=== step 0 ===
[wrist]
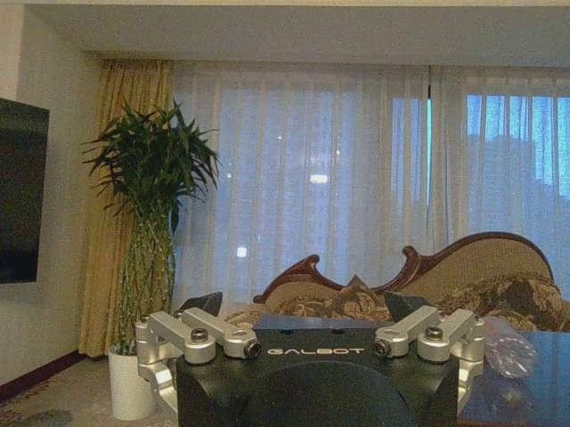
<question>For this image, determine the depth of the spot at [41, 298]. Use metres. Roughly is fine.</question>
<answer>2.3 m</answer>
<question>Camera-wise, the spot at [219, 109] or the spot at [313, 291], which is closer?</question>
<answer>The spot at [313, 291]</answer>
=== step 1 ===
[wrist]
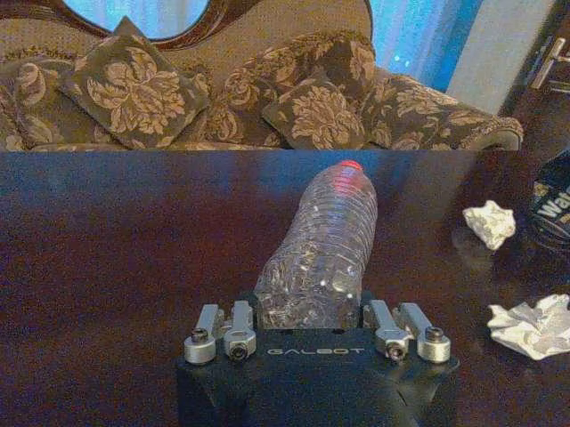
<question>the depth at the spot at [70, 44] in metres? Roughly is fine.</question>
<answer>1.2 m</answer>
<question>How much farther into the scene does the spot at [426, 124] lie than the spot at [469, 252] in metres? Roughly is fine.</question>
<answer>1.0 m</answer>
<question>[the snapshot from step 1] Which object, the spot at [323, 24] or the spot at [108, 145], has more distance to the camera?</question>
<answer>The spot at [323, 24]</answer>
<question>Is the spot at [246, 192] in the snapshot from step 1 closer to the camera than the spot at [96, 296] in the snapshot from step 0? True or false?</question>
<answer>True</answer>
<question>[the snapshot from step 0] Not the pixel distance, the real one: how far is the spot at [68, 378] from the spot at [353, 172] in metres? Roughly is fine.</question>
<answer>2.5 m</answer>
